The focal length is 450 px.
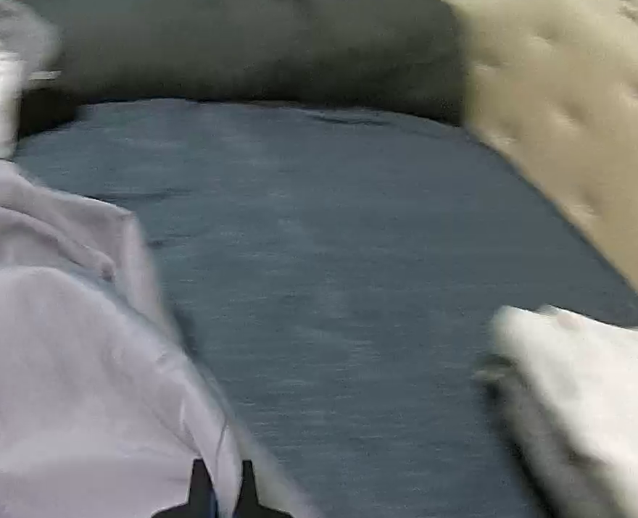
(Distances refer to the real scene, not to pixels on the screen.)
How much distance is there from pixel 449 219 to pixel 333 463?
0.340 meters

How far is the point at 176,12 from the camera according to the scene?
597 mm

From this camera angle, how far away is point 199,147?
53.1 cm

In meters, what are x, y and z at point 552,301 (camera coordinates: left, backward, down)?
(-0.251, -0.434, 0.030)

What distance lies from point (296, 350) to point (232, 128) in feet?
1.245

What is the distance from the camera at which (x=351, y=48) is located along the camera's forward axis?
0.637 meters

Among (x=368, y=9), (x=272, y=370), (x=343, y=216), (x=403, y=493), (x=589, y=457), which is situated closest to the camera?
(x=589, y=457)

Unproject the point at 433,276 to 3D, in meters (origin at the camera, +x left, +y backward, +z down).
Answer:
(-0.111, -0.423, 0.013)

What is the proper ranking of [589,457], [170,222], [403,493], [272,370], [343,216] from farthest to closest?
1. [343,216]
2. [170,222]
3. [272,370]
4. [403,493]
5. [589,457]

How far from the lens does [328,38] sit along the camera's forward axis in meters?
0.627

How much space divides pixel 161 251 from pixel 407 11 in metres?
0.573

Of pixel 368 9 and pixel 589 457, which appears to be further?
pixel 368 9

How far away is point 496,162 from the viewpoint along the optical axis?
2.178 feet

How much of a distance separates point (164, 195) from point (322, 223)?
16.1 cm

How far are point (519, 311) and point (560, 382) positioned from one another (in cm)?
6.6

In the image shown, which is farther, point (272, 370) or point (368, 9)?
point (368, 9)

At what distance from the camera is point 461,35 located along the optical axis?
688 mm

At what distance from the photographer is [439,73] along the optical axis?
2.246ft

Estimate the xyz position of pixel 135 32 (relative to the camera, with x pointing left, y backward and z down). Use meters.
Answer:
(0.242, -0.569, -0.352)

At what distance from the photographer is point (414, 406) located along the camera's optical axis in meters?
0.299

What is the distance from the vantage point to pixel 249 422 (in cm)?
25.9

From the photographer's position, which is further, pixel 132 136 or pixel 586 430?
pixel 132 136

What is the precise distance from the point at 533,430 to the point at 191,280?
0.901ft
